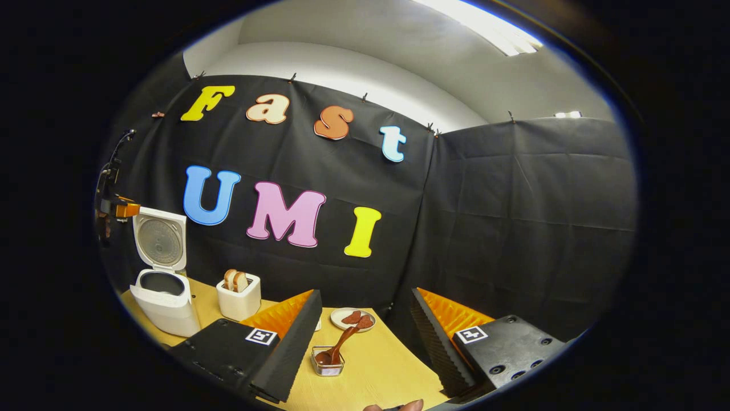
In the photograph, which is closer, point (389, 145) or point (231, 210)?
point (231, 210)

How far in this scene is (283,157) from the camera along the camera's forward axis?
0.838 metres

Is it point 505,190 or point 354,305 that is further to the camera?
point 354,305

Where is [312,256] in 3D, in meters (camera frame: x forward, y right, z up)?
(0.881, -0.272, -0.277)

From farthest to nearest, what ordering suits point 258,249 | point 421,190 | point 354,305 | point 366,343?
point 421,190 > point 354,305 > point 258,249 > point 366,343

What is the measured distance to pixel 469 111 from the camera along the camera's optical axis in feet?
5.473

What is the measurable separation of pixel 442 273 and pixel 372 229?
0.480 m

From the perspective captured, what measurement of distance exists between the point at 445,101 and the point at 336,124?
4.359ft

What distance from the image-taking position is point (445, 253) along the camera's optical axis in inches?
35.77

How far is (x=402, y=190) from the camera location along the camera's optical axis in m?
1.098

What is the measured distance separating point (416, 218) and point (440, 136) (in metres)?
0.731

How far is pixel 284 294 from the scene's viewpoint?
80.9 centimetres

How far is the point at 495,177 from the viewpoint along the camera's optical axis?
789 millimetres

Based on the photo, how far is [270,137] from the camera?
0.806 m

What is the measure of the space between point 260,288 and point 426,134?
156.2 centimetres

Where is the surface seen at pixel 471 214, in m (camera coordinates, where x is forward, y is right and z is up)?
(0.857, 0.559, -0.033)

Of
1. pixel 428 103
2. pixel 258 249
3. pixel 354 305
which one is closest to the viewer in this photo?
pixel 258 249

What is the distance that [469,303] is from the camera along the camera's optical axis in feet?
2.204

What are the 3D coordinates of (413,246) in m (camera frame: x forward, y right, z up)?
(1.077, 0.290, -0.265)

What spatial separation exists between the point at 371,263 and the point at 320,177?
60.4cm

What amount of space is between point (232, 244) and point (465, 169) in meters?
1.376

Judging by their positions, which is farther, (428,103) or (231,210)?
(428,103)

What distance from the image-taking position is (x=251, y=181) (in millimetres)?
775
